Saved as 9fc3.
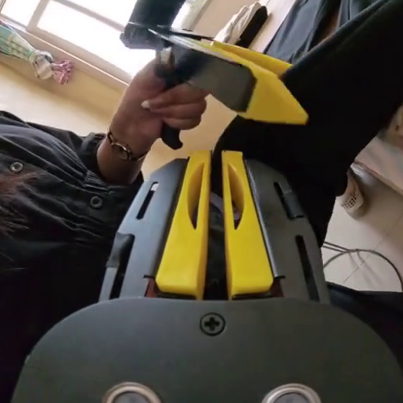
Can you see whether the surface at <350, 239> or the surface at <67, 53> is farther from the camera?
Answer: the surface at <67, 53>
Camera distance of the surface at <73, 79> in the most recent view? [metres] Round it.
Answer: roughly 1.4 m
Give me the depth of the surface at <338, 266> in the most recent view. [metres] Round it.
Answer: roughly 0.8 m
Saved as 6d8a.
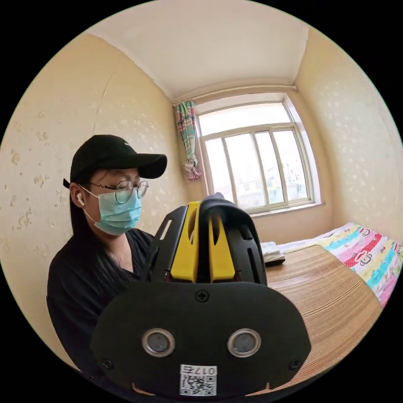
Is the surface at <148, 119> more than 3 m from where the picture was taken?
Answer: no
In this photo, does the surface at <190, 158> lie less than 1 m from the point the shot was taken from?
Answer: no
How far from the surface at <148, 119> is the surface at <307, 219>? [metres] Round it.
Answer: roughly 2.5 m
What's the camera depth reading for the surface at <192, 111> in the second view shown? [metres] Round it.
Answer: roughly 1.6 m
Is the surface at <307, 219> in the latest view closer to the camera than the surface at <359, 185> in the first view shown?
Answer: no
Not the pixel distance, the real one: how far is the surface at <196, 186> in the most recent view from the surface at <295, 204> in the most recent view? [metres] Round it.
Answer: roughly 1.6 m
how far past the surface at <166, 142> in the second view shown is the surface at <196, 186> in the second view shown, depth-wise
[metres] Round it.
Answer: roughly 0.4 m
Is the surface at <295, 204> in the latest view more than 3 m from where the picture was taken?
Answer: no
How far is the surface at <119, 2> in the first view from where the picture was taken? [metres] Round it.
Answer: roughly 1.2 m
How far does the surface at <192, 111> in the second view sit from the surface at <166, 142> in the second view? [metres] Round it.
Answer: roughly 0.8 m
